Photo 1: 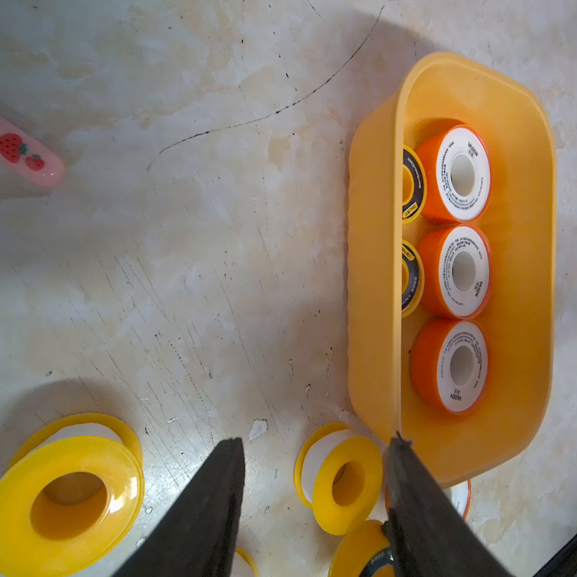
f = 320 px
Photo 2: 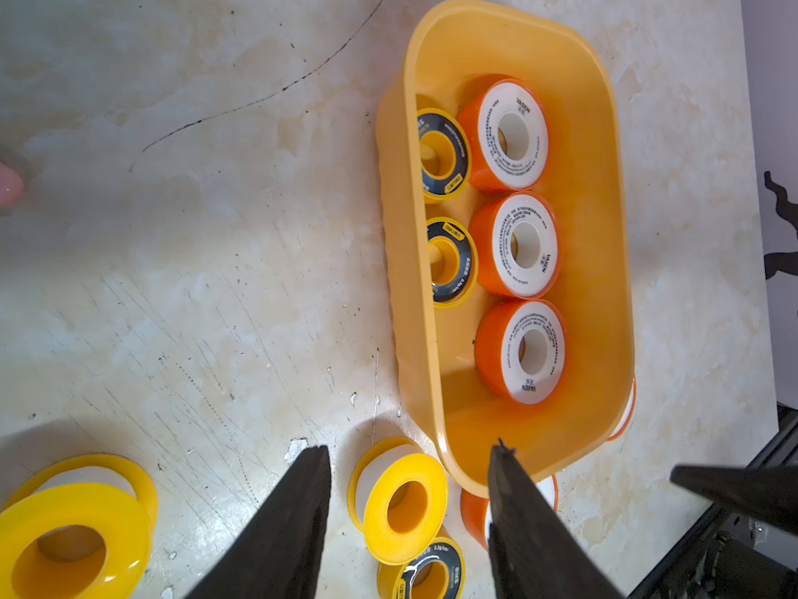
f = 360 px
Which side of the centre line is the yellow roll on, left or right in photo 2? left
